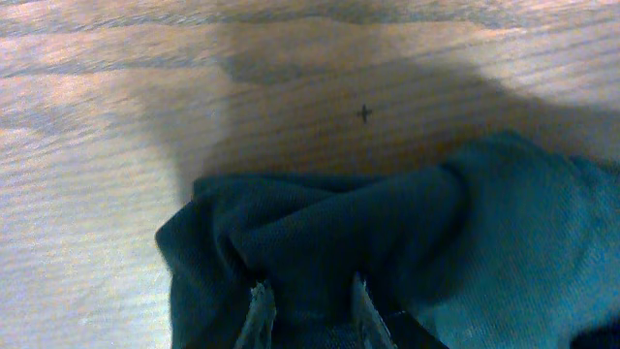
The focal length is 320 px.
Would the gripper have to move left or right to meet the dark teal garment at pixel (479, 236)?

Pretty sure it's right.

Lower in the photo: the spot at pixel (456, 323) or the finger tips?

In the photo, the spot at pixel (456, 323) appears lower than the finger tips.

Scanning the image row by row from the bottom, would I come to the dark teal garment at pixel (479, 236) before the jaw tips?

No.

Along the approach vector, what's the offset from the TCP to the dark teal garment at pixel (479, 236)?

Approx. 1.2 cm.

